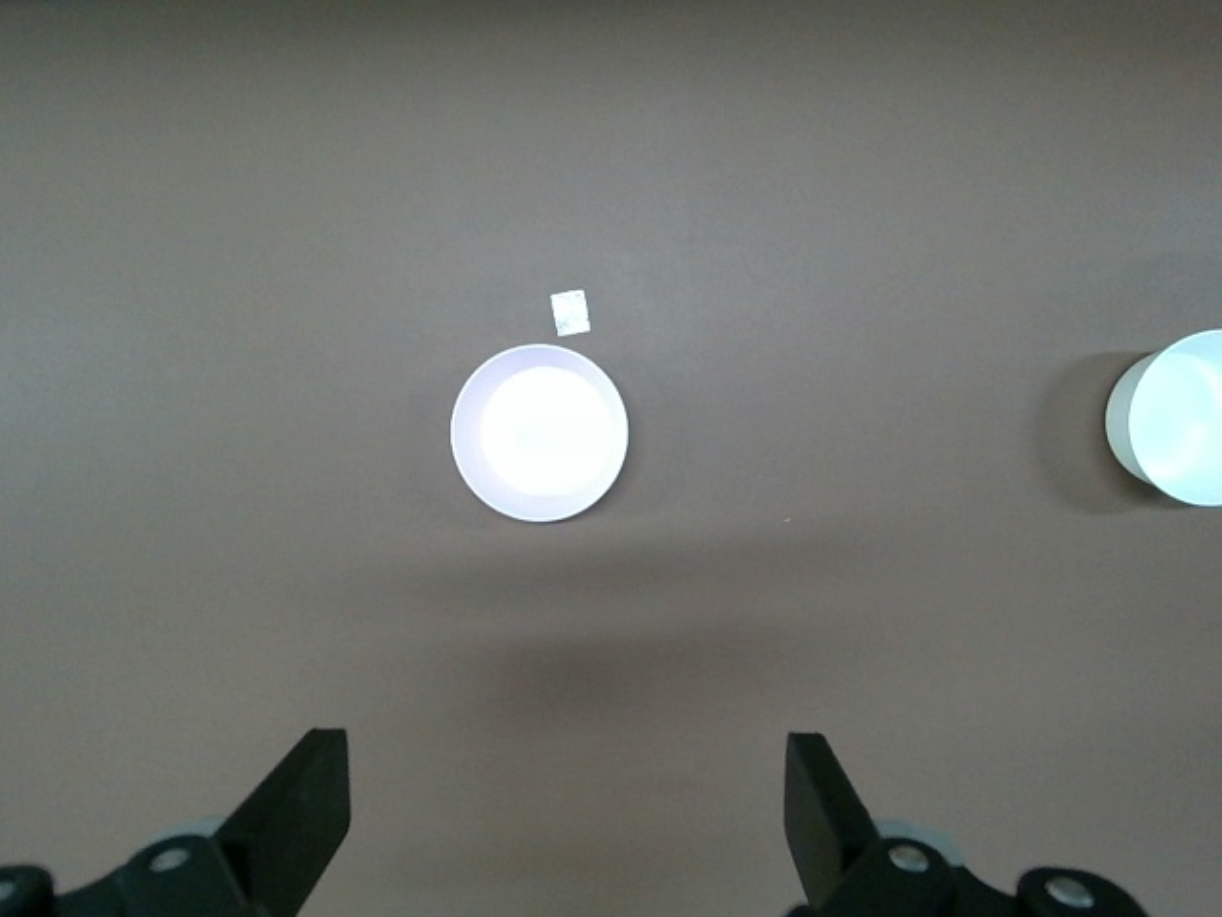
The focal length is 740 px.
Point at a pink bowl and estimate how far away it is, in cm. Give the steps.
Position in the image: (541, 436)
Opposite edges: (477, 371), (602, 497)
Apparent size = √((602 − 477)² + (497 − 371)²) = 177 px
Physical size ≈ 12.6 cm
Depth = focal length × physical size ÷ apparent size = 740 × 12.6 ÷ 177 = 52.7 cm
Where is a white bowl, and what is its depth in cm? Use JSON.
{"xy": [1175, 415], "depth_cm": 52.7}
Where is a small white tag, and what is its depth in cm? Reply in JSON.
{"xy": [568, 312], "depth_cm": 53.6}
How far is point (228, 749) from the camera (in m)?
0.567
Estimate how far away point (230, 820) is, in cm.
11.7
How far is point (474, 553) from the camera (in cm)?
55.2
